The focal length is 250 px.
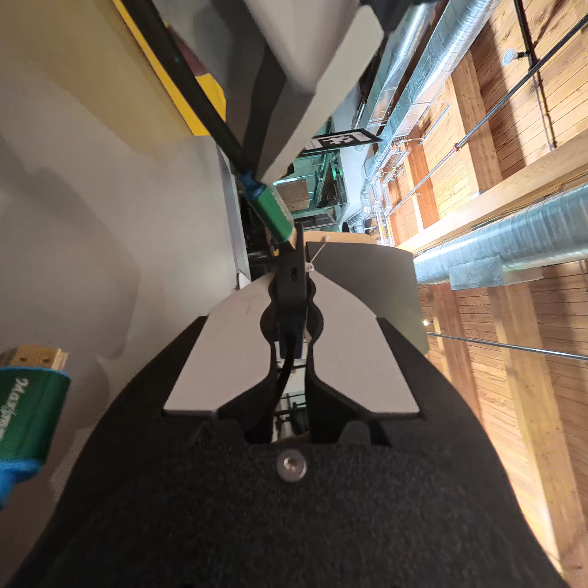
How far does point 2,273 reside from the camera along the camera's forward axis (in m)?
0.08

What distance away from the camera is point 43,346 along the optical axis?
0.08m

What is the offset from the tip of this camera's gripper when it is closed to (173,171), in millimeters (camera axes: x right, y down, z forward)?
(-115, -107, 92)

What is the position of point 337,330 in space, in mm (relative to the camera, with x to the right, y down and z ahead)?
(16, 13, 88)

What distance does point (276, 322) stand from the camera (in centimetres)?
11.5

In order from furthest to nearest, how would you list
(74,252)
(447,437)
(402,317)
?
1. (402,317)
2. (74,252)
3. (447,437)

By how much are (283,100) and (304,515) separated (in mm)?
111

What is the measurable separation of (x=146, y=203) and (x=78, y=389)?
130 millimetres

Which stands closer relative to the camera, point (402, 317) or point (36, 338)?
point (36, 338)

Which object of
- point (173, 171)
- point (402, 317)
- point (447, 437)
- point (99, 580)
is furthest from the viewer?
point (402, 317)

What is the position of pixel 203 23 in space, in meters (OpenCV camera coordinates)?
(-0.030, -0.089, 0.081)

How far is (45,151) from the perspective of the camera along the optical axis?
0.10m

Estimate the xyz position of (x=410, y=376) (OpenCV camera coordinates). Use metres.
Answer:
(0.034, 0.024, 0.072)

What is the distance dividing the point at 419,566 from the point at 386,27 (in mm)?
123

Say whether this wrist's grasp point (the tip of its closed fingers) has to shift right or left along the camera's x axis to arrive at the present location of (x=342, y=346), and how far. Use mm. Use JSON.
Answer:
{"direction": "right", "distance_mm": 17}

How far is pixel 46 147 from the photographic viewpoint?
0.338 feet

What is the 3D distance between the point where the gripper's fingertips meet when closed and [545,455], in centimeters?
415.2

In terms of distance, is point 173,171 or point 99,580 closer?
point 99,580

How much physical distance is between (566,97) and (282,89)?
11.691 ft

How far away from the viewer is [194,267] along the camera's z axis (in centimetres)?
24.9

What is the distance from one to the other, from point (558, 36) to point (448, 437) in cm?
383.0

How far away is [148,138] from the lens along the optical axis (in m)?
0.20

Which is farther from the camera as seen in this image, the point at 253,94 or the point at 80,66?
the point at 80,66

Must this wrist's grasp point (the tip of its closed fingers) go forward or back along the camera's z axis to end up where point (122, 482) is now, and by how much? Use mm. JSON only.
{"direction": "back", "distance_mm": 94}

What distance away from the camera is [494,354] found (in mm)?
3472

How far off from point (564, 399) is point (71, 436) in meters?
4.08

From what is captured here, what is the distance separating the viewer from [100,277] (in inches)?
4.72
